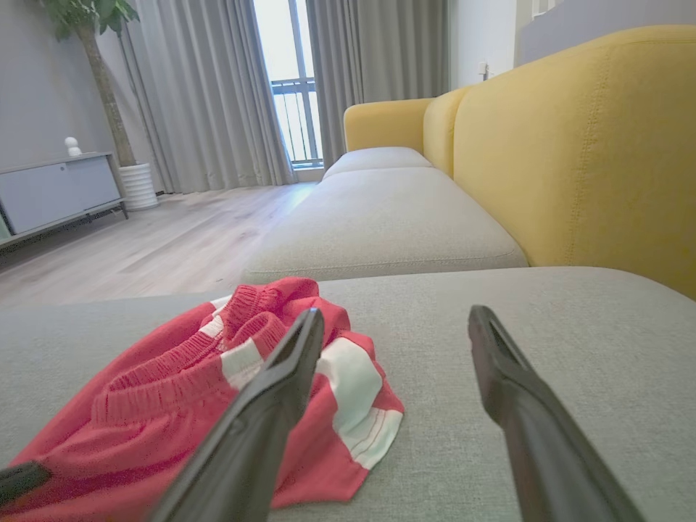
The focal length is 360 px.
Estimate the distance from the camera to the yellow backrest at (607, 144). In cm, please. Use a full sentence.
The yellow backrest at (607, 144) has a depth from the camera of 49.0 cm.
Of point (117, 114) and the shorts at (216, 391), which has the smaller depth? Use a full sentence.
Weighing point (117, 114) against the shorts at (216, 391) for camera distance, the nearer is the shorts at (216, 391).
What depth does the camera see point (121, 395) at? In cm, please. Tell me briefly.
The distance between the lens and point (121, 395) is 21.0 cm.
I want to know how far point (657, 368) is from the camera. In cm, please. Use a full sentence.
Seen from the camera, point (657, 368) lies at a depth of 24.7 cm.
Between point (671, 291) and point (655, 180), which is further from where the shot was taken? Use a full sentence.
Ranking point (655, 180) and point (671, 291) by depth, the farther comes out as point (655, 180).
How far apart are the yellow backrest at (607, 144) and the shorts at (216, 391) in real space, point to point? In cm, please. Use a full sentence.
The vector from the yellow backrest at (607, 144) to the shorts at (216, 391) has a length of 58.8 cm.
